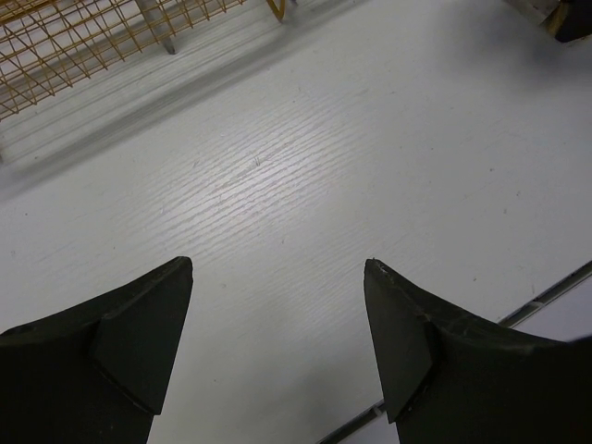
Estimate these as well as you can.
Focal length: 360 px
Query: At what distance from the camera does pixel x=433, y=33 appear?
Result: 0.303 meters
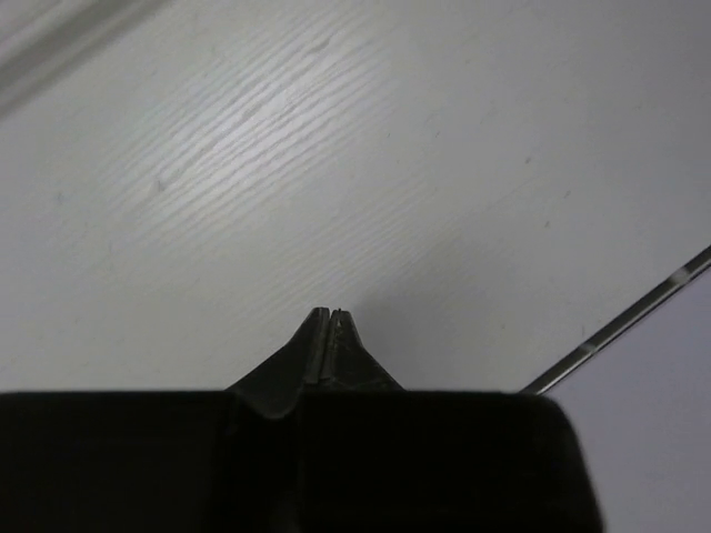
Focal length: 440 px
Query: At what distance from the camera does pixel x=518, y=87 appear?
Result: 0.223 meters
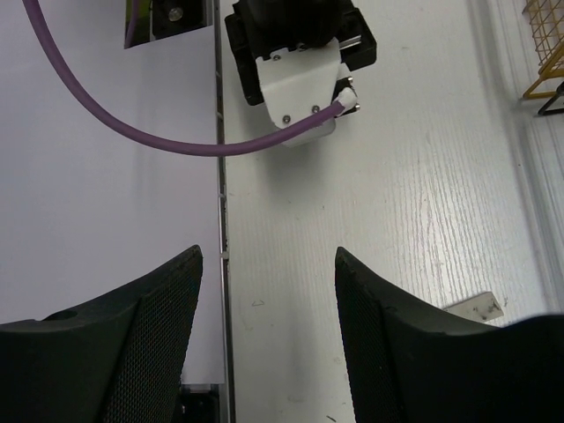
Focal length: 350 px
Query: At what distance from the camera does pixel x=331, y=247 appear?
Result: 0.334 meters
